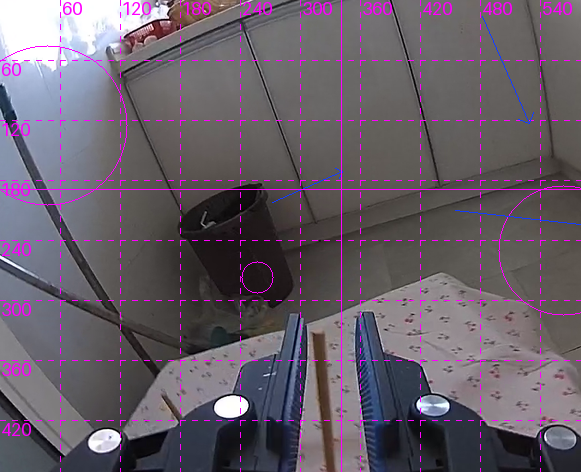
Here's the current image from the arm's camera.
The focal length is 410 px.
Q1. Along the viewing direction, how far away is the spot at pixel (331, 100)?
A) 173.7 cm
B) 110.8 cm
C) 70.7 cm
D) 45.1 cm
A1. B

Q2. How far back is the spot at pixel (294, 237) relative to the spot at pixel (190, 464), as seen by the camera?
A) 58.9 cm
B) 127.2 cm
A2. B

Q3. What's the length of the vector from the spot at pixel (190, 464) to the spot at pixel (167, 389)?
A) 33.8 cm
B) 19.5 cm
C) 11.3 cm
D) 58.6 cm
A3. D

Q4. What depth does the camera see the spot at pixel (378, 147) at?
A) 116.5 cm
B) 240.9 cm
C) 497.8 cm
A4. A

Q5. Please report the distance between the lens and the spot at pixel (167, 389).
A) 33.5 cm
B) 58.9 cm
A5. B

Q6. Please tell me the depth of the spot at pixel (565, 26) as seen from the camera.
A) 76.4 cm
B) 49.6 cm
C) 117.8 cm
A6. A

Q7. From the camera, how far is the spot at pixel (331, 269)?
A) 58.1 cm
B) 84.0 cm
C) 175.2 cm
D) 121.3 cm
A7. D

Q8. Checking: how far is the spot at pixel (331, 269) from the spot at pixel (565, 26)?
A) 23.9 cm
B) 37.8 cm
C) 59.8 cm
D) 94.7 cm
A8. D

